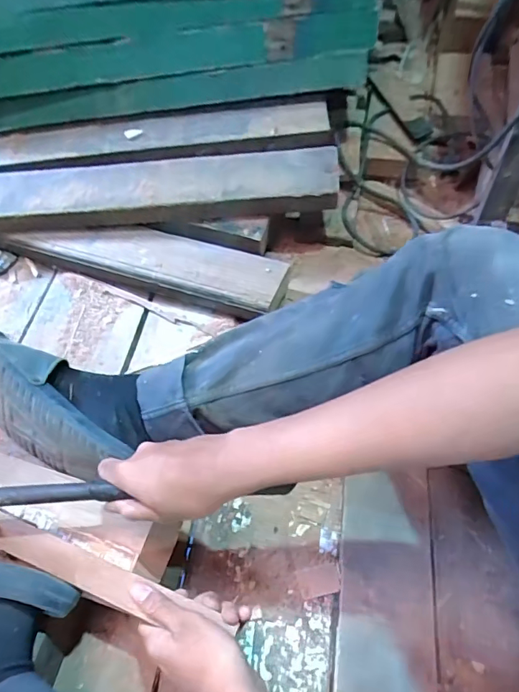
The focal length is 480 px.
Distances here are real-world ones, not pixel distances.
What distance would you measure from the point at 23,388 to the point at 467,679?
543 millimetres

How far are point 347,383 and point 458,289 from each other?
138mm

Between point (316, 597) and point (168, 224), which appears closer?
point (316, 597)

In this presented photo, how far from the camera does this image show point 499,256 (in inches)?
18.47

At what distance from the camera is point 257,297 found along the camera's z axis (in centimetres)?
74.9

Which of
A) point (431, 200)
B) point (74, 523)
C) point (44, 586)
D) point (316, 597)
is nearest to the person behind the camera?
point (44, 586)

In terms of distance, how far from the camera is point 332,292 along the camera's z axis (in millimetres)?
569

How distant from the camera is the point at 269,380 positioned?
504 millimetres

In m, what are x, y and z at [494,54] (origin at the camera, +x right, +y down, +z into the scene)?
(0.523, -0.639, 1.200)

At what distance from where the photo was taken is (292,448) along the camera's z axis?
32.6 cm

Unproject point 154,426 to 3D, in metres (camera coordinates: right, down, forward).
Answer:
(-0.115, 0.091, 0.505)

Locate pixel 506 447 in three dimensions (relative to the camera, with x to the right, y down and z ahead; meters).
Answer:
(0.149, 0.064, 0.290)

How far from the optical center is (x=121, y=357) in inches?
30.22

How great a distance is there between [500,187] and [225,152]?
17.58 inches

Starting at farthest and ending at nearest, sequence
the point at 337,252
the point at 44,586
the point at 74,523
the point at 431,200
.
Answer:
the point at 431,200, the point at 337,252, the point at 74,523, the point at 44,586

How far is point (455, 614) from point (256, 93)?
2.797 feet

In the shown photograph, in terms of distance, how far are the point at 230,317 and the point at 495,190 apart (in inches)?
18.10

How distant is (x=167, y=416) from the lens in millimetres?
502

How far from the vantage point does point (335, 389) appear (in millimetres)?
515

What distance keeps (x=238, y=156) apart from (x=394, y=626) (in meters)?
0.74

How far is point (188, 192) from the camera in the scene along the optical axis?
80.7 centimetres

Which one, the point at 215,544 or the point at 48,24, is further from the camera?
the point at 48,24

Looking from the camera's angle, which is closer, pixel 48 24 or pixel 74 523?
pixel 74 523
